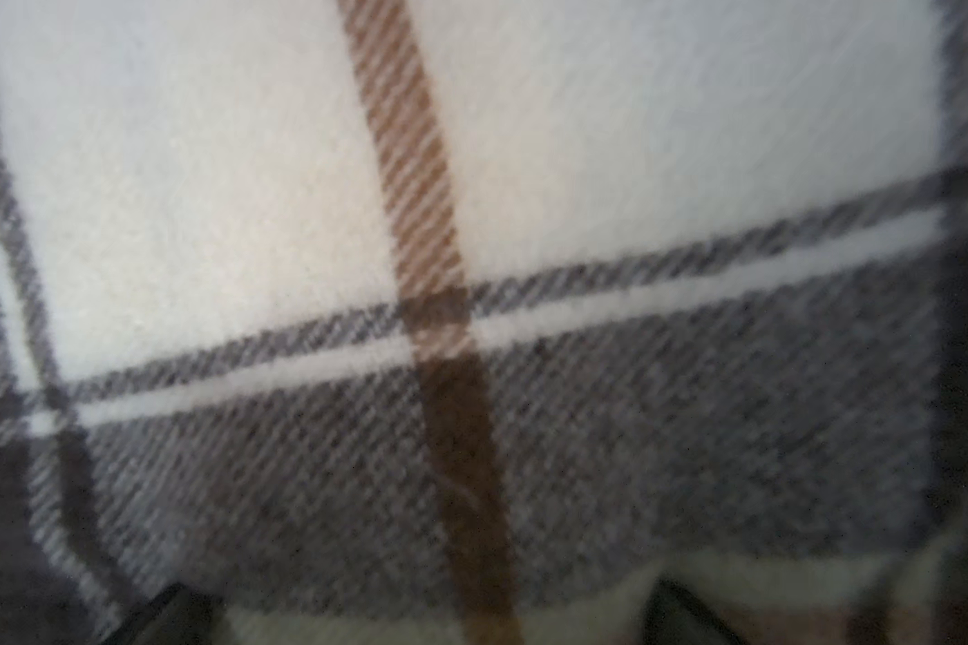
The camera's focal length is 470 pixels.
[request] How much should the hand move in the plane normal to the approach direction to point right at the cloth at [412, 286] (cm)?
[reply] 0.3 cm to the left, 6.1 cm up.
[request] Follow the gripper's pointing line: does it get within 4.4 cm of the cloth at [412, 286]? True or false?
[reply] False.
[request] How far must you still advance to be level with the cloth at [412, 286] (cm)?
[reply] Roughly 1.1 cm.
